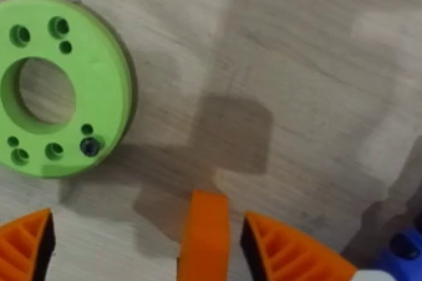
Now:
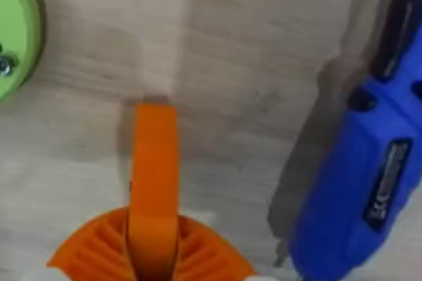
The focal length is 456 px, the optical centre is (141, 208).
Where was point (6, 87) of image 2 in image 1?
[86, 165]
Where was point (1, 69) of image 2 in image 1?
[89, 150]
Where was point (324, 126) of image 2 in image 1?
[358, 256]
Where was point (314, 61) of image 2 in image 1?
[363, 200]
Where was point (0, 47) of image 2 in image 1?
[91, 130]
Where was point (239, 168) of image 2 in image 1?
hidden
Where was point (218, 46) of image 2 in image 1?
[281, 169]
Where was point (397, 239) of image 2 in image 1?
out of view
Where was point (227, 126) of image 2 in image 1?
hidden
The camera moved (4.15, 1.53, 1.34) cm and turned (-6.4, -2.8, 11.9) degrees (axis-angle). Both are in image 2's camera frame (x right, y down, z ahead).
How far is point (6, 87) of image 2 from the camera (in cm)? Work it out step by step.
Match in image 1: (86, 165)
Lens distortion: small
With the camera's turn undone = (86, 165) rotated by (6.4, 2.8, -11.9) degrees = (95, 124)
Shift in x = 95 - 6 = 89 px
Pixels from centre = 95 - 141 = -46 px
Depth = (focal length * move right - pixels from centre * move ahead) / shift = (456 * 4.15 - (-46) * 1.34) / 89 = (1892.4 - (-61.64)) / 89 = 1954.04 / 89 = 22.0 cm
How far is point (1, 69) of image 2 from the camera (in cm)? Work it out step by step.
Match in image 1: (89, 150)
Lens distortion: small
With the camera's turn undone = (89, 150) rotated by (6.4, 2.8, -11.9) degrees = (94, 108)
Shift in x = 94 - 1 = 93 px
Pixels from centre = 94 - 141 = -47 px
Depth = (focal length * move right - pixels from centre * move ahead) / shift = (456 * 4.15 - (-47) * 1.34) / 93 = (1892.4 - (-62.98)) / 93 = 1955.38 / 93 = 21.0 cm
